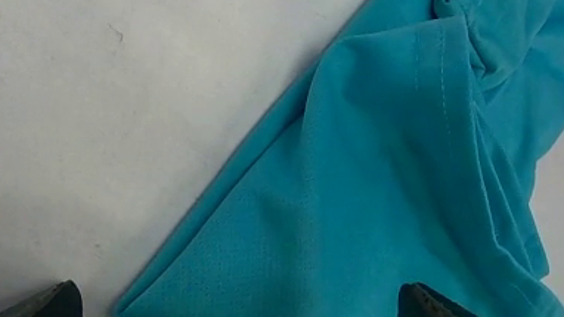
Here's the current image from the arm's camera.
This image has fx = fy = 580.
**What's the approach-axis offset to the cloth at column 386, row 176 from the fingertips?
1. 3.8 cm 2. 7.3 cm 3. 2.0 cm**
2

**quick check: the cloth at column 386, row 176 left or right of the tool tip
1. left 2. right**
2

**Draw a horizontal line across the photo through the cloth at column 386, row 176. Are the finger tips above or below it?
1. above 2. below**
2

